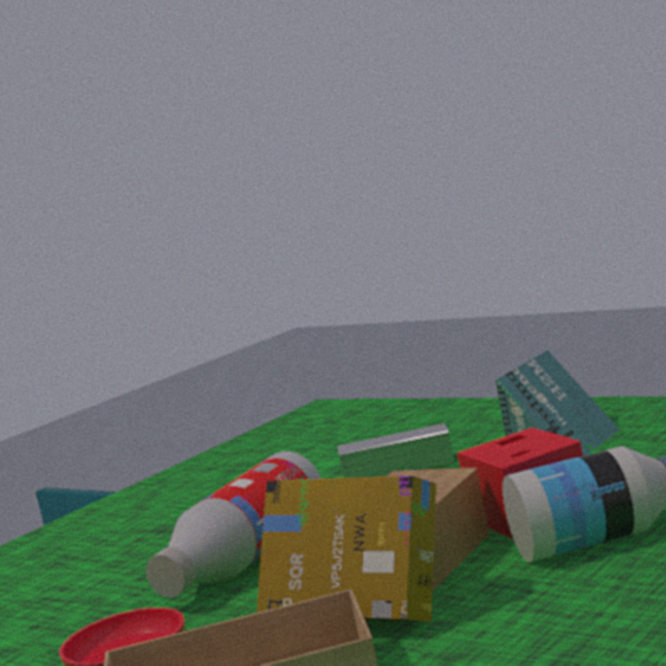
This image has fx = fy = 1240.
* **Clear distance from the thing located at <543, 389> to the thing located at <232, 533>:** 15.5 cm
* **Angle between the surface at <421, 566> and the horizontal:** 90°
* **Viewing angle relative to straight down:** 80°
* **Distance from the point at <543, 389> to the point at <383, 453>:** 14.2 cm
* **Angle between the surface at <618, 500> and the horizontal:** 79°
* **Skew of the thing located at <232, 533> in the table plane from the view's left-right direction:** 62°
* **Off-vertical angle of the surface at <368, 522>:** 29°
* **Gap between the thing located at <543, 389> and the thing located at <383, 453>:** 5.5 cm
